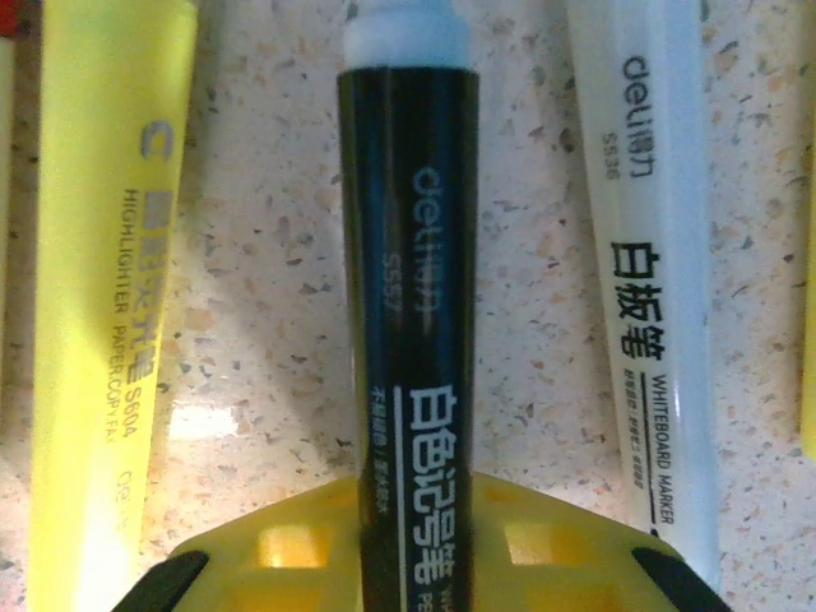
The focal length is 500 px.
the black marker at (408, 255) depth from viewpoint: 5 centimetres
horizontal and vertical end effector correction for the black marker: 0 centimetres left / 5 centimetres up
